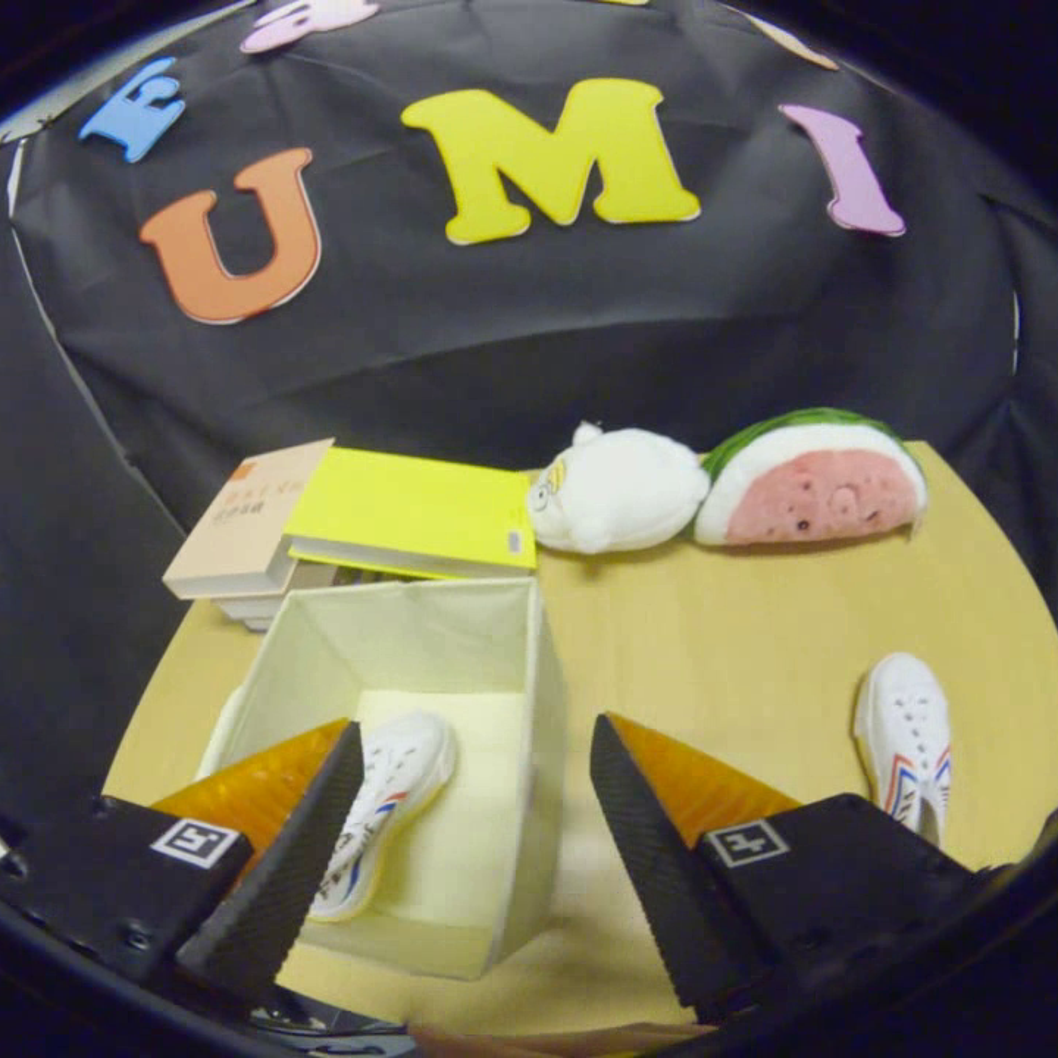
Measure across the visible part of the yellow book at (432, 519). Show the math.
True size ≈ 25.5 cm
Edge pixels: (299, 501), (532, 533)
Size in the image = √((532 − 299)² + (533 − 501)²) = 235 px
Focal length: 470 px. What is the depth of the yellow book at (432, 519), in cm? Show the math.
Depth = focal length × true size ÷ size in the image = 470 × 25.5 ÷ 235 = 51.0 cm
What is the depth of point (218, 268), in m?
0.50
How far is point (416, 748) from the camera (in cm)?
32.1
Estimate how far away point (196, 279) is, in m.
0.51
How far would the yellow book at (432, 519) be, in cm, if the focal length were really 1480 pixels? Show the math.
Depth = focal length × true size ÷ size in the image = 1480 × 25.5 ÷ 235 = 160.6 cm
